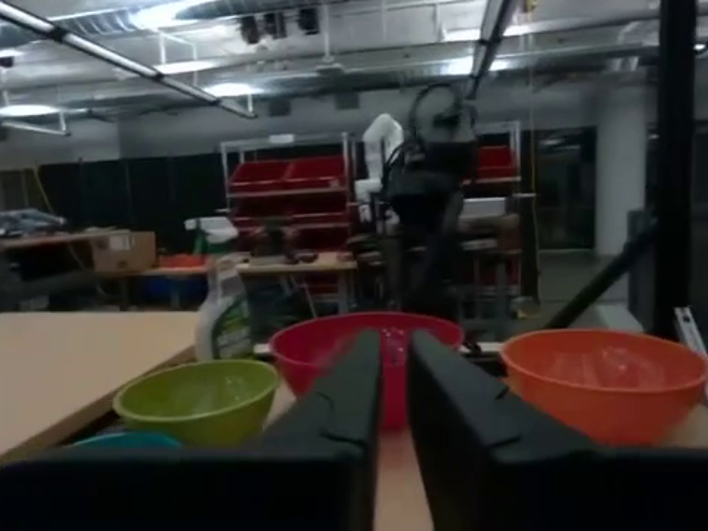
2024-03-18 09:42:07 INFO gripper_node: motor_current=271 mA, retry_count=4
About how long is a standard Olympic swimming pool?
A standard Olympic swimming pool is 50 metres long.

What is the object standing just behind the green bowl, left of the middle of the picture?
It is a spray bottle with a label on its front.

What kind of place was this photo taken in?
It looks like an indoor workshop or lab with exposed ducts and pipes on the ceiling.

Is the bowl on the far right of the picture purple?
No, the bowl on the far right is orange.

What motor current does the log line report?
271 mA

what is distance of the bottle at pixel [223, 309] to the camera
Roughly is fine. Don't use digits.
seventy-four centimetres

